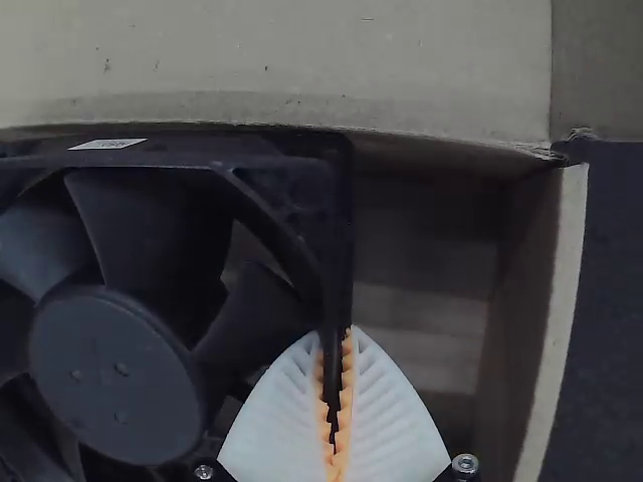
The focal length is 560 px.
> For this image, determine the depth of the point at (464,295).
Around 19.5 cm
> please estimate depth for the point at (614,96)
Around 17.2 cm
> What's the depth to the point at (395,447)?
Around 11.0 cm
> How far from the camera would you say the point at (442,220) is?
Around 19.4 cm
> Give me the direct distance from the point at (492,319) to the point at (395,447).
Around 9.6 cm
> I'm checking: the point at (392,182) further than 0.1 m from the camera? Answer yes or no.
Yes
